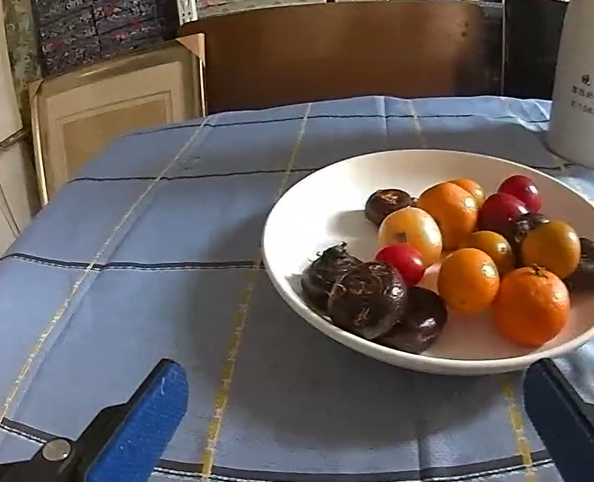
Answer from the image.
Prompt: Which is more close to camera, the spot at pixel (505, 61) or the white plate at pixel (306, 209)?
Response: white plate at pixel (306, 209)

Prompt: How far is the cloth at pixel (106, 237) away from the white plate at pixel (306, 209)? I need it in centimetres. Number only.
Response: 20.1

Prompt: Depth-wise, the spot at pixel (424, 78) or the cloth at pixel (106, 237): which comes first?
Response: cloth at pixel (106, 237)

